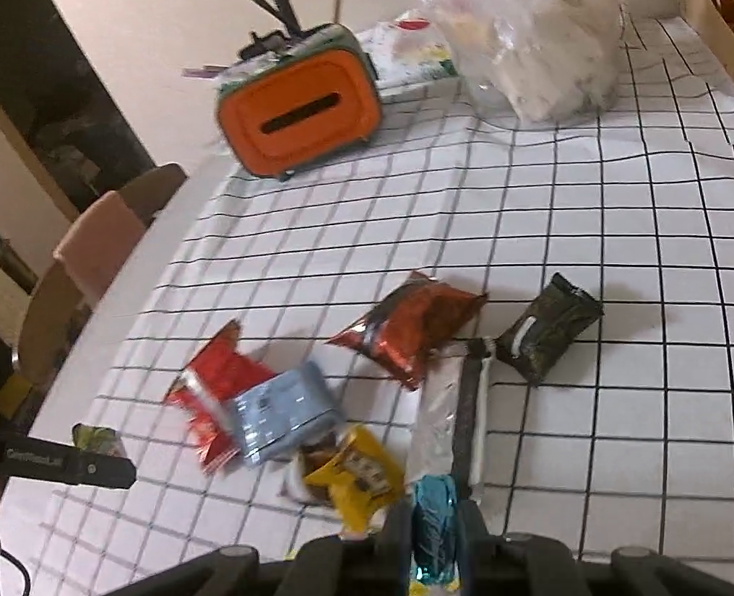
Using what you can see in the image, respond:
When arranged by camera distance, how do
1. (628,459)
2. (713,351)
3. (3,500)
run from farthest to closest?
(3,500)
(713,351)
(628,459)

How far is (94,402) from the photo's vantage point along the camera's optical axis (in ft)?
1.748

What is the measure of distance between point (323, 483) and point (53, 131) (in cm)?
370.0

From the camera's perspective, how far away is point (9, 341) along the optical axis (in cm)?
167.8

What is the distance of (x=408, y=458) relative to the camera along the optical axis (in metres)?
0.325

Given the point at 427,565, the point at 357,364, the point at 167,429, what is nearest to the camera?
the point at 427,565

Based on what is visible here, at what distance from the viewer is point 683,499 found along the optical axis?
0.255 meters

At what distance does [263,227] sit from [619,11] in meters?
0.477

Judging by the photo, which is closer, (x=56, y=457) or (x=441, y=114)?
(x=56, y=457)

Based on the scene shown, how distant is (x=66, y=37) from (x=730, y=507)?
351.9cm

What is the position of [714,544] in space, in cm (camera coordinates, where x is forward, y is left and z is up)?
(23.0, -19.3, -13.2)

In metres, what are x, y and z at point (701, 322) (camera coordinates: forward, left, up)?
(0.329, -0.235, -0.010)

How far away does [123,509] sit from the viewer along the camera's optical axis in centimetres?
41.5

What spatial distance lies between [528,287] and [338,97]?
1.129ft

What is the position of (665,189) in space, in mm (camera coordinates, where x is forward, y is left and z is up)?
(432, -267, 109)

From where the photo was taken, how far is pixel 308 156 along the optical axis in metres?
0.650

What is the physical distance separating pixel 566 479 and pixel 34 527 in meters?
0.512

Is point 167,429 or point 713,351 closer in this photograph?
point 713,351

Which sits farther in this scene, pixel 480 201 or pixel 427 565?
pixel 480 201

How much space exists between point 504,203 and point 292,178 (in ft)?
0.968

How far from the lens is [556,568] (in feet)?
0.246

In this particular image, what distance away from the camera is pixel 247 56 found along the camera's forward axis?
0.646m

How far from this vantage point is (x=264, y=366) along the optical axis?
0.432 m
